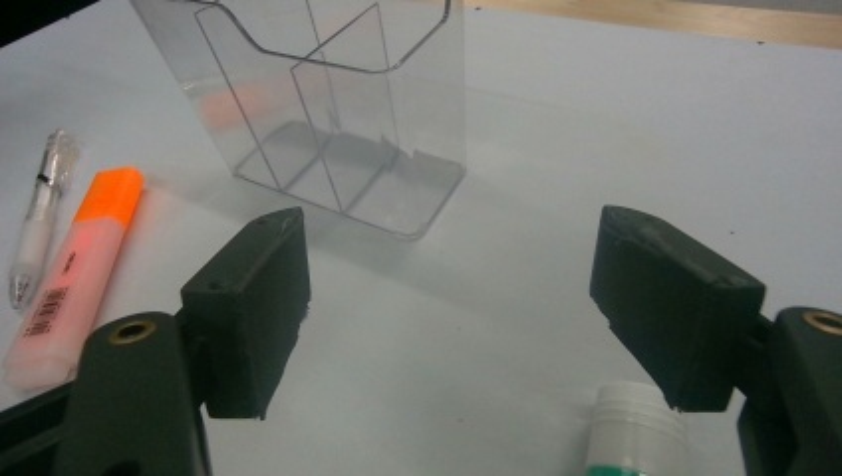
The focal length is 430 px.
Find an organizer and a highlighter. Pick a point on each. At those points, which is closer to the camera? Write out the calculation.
Organizer: pixel (328, 110), depth ~ 16.2 cm
Highlighter: pixel (80, 268), depth ~ 19.4 cm
Compare the depths: 16.2 < 19.4
Closer to the camera: organizer
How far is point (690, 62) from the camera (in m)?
0.28
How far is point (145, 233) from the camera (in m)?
0.23
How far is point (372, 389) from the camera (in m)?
0.16
